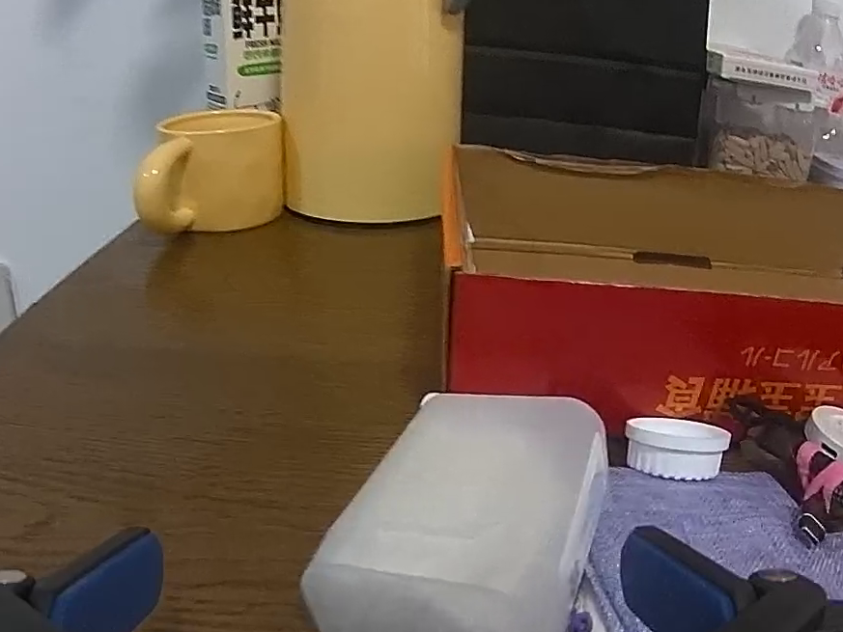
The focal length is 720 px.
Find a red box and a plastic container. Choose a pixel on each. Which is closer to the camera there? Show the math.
Red box: at (736, 348), depth ≈ 25.9 cm
Plastic container: at (465, 561), depth ≈ 16.5 cm
Comparison: 16.5 < 25.9
Closer: plastic container
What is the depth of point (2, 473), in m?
0.259
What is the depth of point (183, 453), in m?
0.276
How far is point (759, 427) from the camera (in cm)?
26.5
